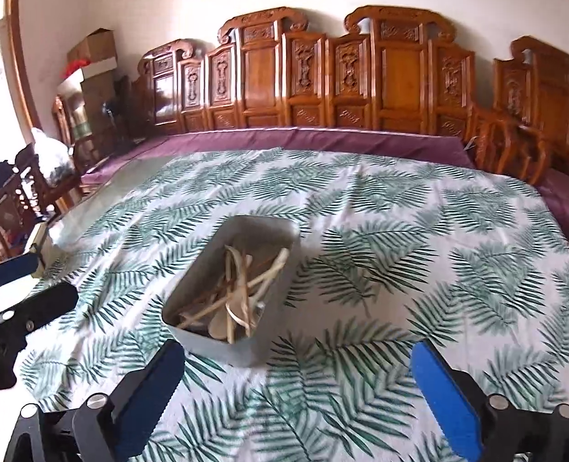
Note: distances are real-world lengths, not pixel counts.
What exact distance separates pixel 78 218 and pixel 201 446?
75.6 centimetres

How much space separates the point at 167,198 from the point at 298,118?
93.5 cm

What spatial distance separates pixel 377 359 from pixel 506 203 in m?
0.487

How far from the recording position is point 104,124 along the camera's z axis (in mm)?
1567

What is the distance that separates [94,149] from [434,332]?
6.559 feet

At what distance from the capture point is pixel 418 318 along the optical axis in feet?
0.989

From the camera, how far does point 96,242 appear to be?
54.7 centimetres

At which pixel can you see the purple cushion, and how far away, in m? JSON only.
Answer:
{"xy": [322, 140], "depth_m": 1.127}

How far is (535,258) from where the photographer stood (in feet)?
1.121

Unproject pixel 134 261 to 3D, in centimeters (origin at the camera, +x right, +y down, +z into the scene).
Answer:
(-27.8, 5.0, 46.6)

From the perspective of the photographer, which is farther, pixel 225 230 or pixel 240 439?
pixel 225 230

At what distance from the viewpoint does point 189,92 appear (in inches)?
59.70

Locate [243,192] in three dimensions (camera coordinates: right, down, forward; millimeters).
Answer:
(-89, -86, 606)

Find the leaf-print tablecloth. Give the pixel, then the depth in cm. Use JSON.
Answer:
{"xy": [390, 277], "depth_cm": 36.2}

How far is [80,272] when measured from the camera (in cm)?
46.6

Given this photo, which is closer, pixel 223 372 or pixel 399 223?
pixel 223 372

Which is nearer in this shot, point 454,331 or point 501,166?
point 454,331

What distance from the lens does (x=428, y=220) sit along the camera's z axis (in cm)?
45.4

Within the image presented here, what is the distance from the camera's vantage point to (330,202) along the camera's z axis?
53.0 cm
